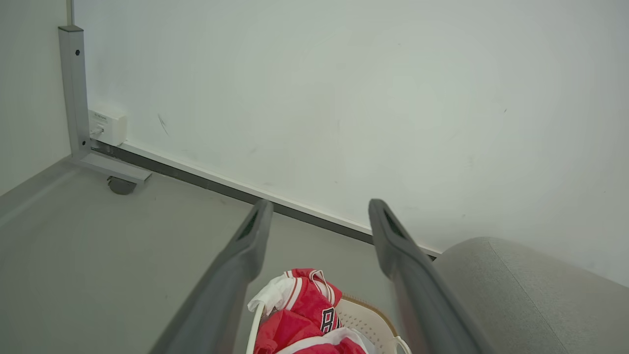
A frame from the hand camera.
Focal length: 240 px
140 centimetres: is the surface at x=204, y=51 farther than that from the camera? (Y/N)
N
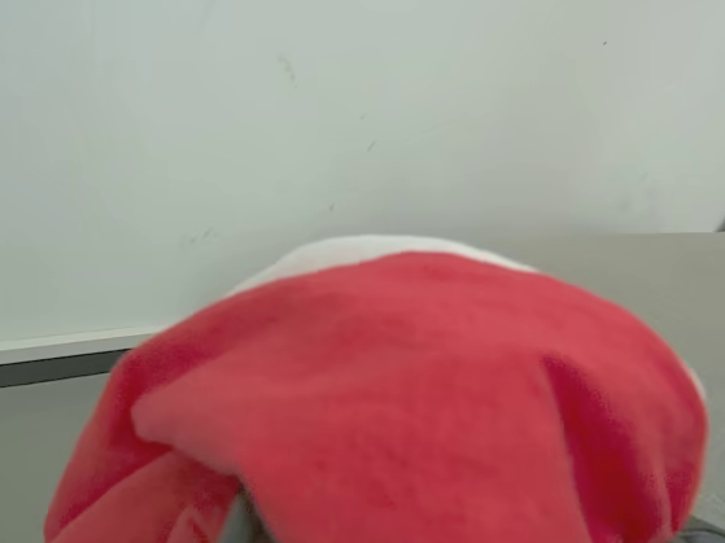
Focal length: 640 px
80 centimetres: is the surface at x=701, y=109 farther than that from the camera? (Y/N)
Y
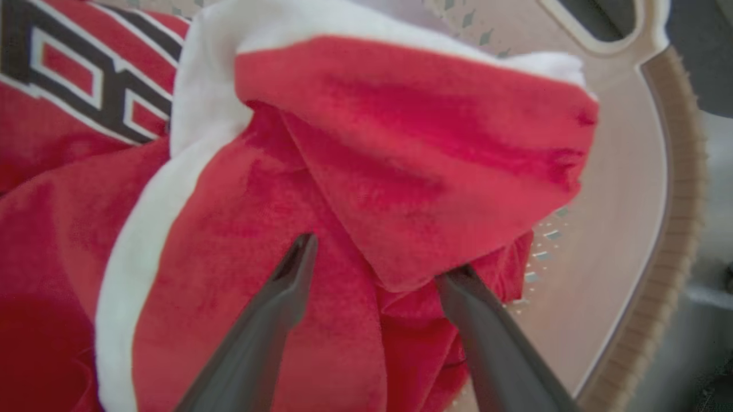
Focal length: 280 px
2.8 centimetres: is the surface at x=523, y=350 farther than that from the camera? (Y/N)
Y
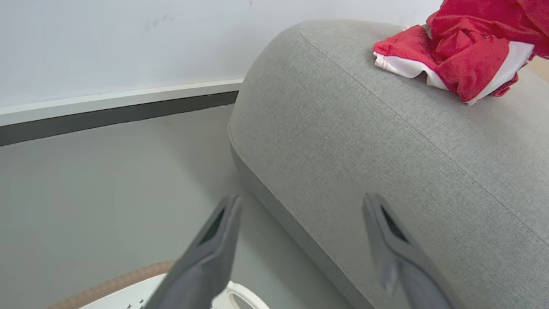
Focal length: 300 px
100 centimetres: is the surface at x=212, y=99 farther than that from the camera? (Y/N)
N
